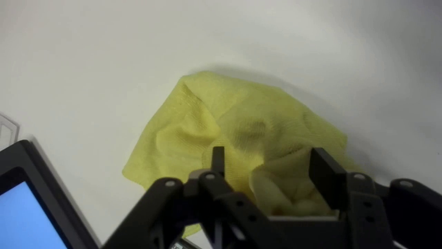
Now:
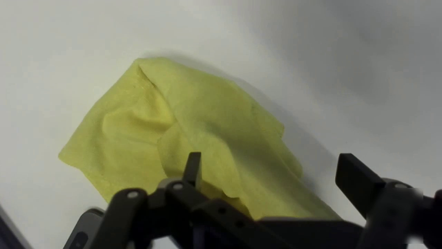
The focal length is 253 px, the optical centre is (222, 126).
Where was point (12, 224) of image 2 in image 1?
[90, 234]
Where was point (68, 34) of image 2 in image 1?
[124, 60]
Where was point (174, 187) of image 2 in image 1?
on the gripper
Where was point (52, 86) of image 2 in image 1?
[114, 109]
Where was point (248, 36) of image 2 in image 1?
[296, 37]
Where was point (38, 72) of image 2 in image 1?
[103, 98]
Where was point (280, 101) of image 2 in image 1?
[343, 107]
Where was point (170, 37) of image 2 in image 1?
[213, 50]
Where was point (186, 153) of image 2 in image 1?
[233, 171]
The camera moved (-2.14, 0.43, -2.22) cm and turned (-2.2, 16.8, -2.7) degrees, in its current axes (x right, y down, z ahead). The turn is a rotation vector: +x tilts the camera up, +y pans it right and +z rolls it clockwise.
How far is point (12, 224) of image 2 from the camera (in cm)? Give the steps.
In image 1: (90, 234)
Lens distortion: small
With the camera's turn undone = (90, 234) rotated by (2.2, -16.8, 2.7) degrees = (-28, 237)
Shift in x = -28 - 12 = -40 px
Pixels from centre = -28 - 222 = -250 px
Depth = (focal length * move right - pixels from centre * move ahead) / shift = (253 * (-2.14) - (-250) * (-2.22)) / (-40) = (-541.42 - 555) / (-40) = -1096.42 / (-40) = 27.4 cm
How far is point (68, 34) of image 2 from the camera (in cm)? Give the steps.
In image 1: (124, 60)
Lens distortion: small
With the camera's turn undone = (124, 60) rotated by (2.2, -16.8, 2.7) degrees = (27, 29)
Shift in x = 27 - 68 = -41 px
Pixels from centre = 27 - 222 = -195 px
Depth = (focal length * move right - pixels from centre * move ahead) / shift = (253 * (-2.14) - (-195) * (-2.22)) / (-41) = (-541.42 - 432.9) / (-41) = -974.32 / (-41) = 23.8 cm
